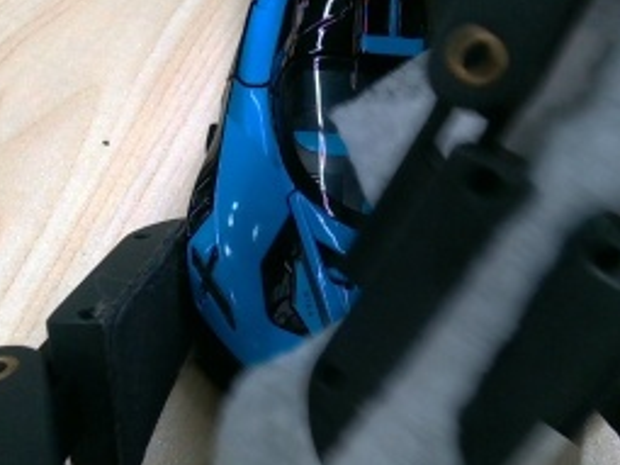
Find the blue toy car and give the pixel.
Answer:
[261,230]

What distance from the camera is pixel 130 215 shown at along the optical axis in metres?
0.12

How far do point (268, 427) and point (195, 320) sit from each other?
1.42 inches

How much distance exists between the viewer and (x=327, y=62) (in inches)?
3.62

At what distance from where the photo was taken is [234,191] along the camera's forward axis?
0.09m

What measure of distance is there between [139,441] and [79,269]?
0.05m

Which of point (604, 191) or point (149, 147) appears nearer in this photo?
point (604, 191)

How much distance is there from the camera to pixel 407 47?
86 millimetres

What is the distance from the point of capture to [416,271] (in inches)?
1.94

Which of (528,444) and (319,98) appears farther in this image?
(319,98)

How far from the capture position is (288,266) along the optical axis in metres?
0.08

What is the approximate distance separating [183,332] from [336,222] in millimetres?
30

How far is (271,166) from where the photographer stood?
0.09 m

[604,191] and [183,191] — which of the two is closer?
[604,191]

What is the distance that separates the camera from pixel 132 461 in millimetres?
68

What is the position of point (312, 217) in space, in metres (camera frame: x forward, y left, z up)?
(0.084, 0.000, 0.002)

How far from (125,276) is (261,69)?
0.155 feet

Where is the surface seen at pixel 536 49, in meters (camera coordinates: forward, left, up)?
(0.047, -0.020, 0.016)
